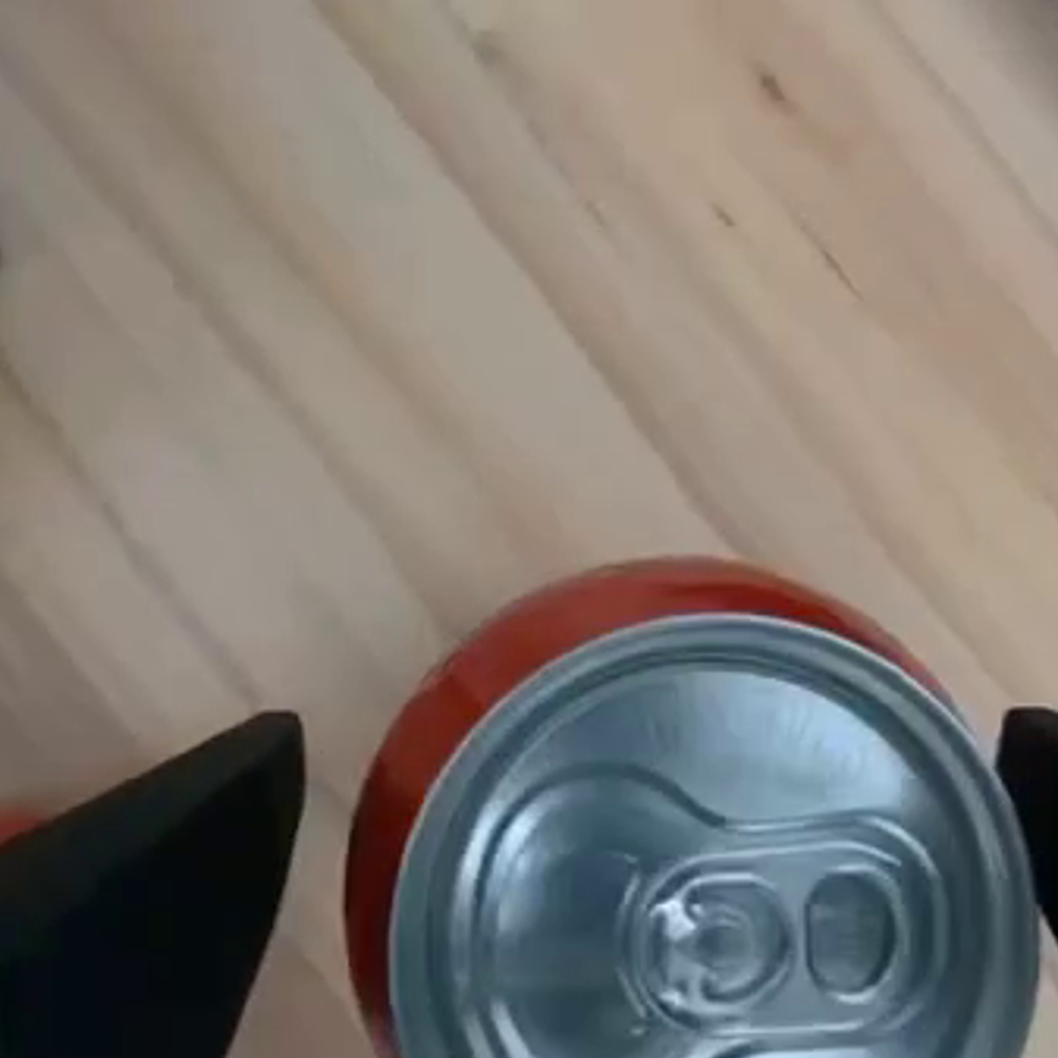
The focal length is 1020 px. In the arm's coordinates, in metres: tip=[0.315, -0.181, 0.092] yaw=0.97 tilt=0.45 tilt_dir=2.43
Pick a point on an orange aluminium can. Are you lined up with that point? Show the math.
Orange aluminium can: pixel (758, 905)
Where the gripper would land: (666, 739)
Offset right in the image ≈ 0.005 m
Offset up in the image ≈ -0.013 m
Image right, in the arm's axes = (cos(yaw), sin(yaw)) = (cos(0.97), sin(0.97)) = (0.565, 0.825)
Image up, in the arm's axes = (-sin(yaw), cos(yaw)) = (-0.825, 0.565)
Move = offset right × image right + offset up × image up = 0.005 × (0.565, 0.825) + (-0.013) × (-0.825, 0.565) = (0.014, -0.003) m
Goal = tip + move = (0.315, -0.181) + (0.014, -0.003) = (0.329, -0.184) m
Length of the move = √(0.014² + (-0.003)²) = 0.014 m
Lined up (within 0.02 m)? 0.014 < 0.02, so yes
